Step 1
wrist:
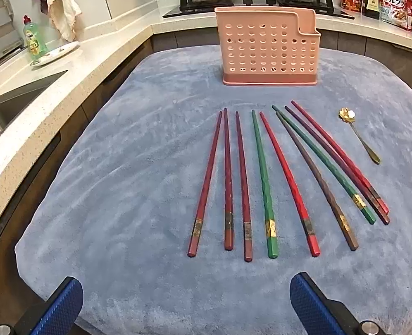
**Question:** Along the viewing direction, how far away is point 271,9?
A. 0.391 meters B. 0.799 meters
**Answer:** A.

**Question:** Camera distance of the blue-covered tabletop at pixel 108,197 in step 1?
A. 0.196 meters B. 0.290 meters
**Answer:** B.

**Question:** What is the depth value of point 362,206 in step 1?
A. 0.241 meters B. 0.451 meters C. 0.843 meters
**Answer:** A.

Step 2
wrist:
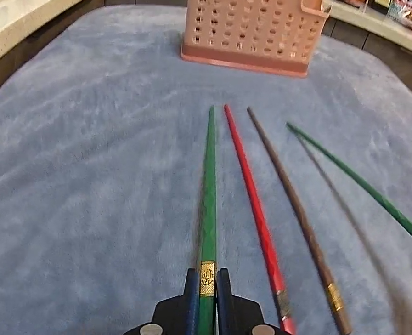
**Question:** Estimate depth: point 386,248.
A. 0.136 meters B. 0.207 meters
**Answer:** B.

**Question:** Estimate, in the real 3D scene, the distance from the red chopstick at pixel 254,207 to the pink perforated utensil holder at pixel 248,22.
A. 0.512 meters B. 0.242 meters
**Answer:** B.

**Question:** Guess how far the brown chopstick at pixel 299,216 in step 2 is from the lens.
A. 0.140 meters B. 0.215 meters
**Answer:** B.

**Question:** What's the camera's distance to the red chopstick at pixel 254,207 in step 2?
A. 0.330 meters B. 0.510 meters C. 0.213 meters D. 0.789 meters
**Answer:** C.

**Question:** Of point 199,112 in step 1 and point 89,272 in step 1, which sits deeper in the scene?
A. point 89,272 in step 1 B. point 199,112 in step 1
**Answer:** B.

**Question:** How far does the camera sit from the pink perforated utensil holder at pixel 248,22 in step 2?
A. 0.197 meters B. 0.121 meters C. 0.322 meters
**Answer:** C.

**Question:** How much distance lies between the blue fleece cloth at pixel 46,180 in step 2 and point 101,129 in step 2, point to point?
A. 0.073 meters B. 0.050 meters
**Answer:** A.

